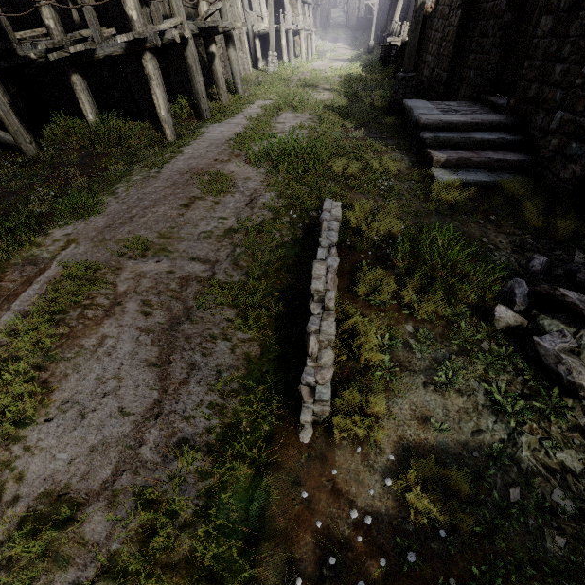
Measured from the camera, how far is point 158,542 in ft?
7.63

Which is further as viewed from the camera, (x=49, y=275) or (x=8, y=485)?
(x=49, y=275)

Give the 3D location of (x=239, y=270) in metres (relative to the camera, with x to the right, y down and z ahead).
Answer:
(-0.80, -0.33, 4.52)

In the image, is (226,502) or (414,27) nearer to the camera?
(226,502)

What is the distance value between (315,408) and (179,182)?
19.5 ft

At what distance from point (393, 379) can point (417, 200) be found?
4418 millimetres

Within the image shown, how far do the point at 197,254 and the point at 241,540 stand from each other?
12.1 feet

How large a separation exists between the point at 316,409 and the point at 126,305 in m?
2.92

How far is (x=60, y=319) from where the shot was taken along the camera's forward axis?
3933 mm

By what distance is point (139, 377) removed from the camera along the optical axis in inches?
130

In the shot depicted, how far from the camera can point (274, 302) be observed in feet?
13.6

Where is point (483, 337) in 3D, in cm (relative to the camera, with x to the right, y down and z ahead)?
(235, 55, 375)

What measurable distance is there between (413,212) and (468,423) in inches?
163

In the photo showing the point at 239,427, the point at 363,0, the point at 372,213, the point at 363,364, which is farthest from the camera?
the point at 363,0

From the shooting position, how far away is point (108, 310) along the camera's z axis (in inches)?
159

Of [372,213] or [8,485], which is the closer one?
[8,485]

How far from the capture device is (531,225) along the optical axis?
5392mm

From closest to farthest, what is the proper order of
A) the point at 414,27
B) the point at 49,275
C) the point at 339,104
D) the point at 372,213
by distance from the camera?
the point at 49,275 → the point at 372,213 → the point at 414,27 → the point at 339,104

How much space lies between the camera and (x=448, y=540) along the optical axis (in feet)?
8.05

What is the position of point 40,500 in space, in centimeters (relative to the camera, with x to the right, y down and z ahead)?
(-212, 174, 255)

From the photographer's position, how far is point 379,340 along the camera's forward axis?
377cm

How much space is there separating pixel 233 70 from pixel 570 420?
1668 cm

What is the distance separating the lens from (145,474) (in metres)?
2.63
